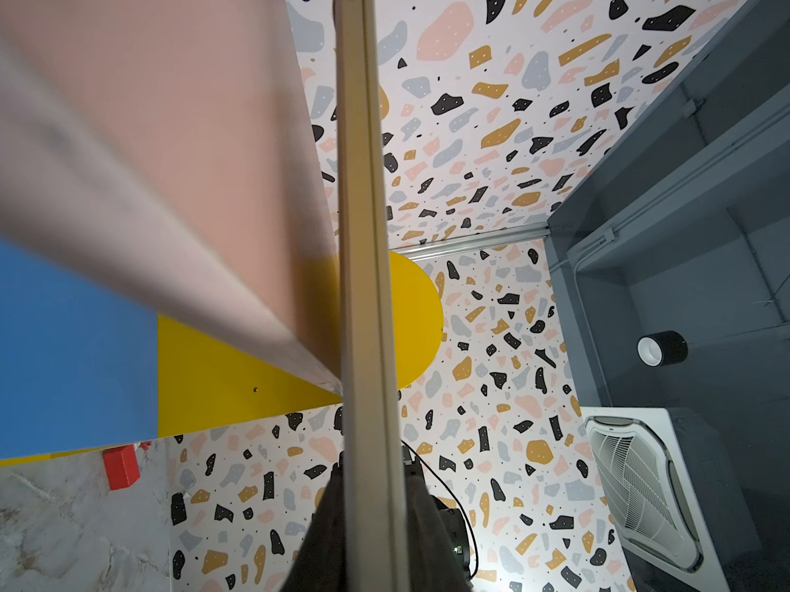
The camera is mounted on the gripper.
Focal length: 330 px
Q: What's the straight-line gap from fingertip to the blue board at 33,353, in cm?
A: 33.4 centimetres
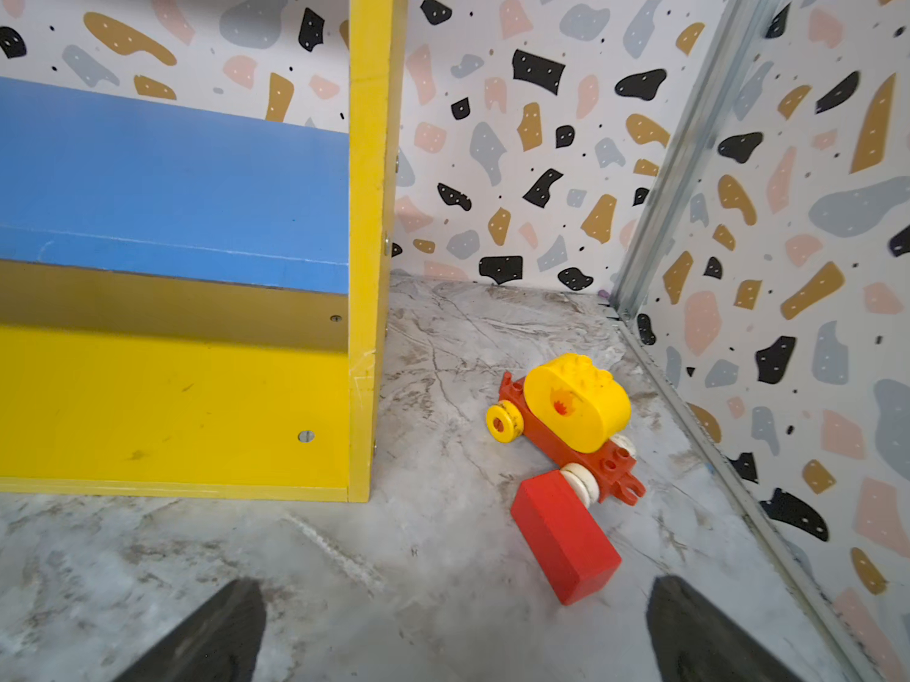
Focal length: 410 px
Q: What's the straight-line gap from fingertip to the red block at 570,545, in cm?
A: 13.7 centimetres
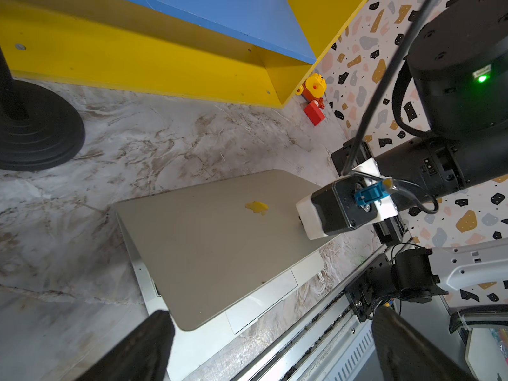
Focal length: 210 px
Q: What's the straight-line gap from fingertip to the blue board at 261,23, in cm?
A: 44.2 centimetres
